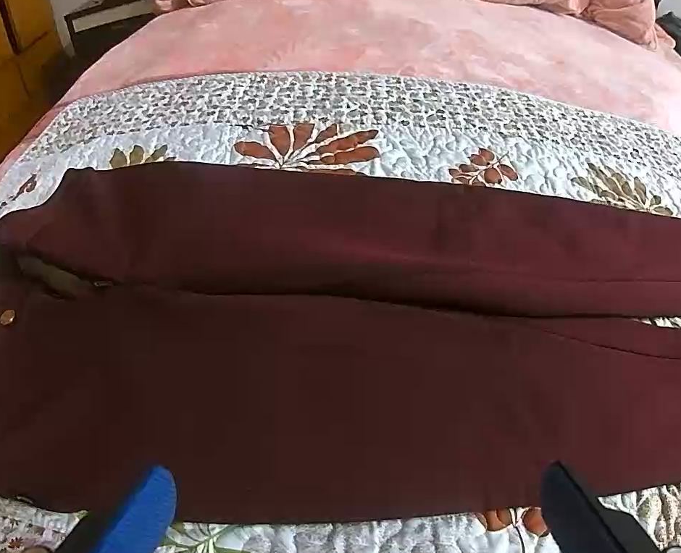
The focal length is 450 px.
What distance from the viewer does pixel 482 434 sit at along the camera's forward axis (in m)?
0.288

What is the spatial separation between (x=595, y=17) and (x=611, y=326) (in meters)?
1.366

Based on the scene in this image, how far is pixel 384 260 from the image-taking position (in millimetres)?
385

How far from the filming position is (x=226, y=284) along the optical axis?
38.1 centimetres

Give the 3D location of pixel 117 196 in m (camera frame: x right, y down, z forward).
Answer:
(-0.256, -0.101, 0.468)

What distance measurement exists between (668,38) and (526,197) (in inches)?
61.02

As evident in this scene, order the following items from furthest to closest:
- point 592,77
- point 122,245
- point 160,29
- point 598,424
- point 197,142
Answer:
1. point 160,29
2. point 592,77
3. point 197,142
4. point 122,245
5. point 598,424

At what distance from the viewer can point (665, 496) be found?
250mm

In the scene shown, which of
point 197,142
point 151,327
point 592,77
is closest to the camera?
point 151,327

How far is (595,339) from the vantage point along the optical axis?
338 millimetres

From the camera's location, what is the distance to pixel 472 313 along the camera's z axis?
358mm

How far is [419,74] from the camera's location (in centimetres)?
68.6

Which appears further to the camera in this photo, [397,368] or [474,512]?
[397,368]

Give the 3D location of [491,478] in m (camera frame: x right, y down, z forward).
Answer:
(0.103, 0.134, 0.268)

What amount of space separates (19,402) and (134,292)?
149 millimetres

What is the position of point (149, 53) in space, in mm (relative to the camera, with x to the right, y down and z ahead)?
(-423, -514, 848)

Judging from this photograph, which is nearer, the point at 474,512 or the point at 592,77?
the point at 474,512

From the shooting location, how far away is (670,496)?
24.9cm

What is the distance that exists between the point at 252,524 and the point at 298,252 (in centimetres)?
23.0

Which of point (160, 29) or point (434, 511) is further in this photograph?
point (160, 29)

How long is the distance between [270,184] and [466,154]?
0.238 meters

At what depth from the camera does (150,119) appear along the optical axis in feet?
1.973

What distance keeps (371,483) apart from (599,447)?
0.177 metres
